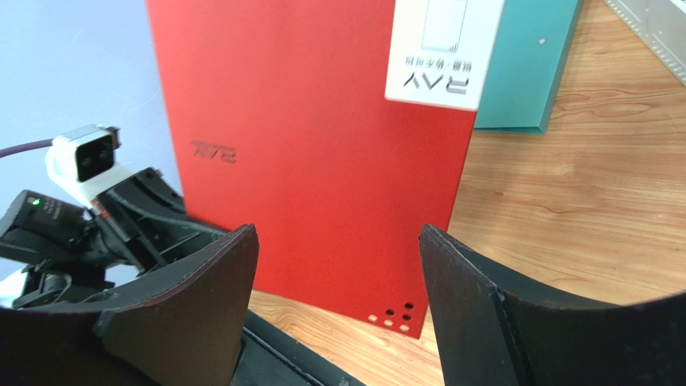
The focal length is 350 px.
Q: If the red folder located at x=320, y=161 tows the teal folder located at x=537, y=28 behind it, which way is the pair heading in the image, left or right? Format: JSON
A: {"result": "left"}
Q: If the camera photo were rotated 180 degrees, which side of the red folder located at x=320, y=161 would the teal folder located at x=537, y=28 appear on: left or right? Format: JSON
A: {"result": "left"}
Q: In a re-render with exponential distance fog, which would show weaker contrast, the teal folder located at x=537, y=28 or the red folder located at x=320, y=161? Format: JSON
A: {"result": "the teal folder"}
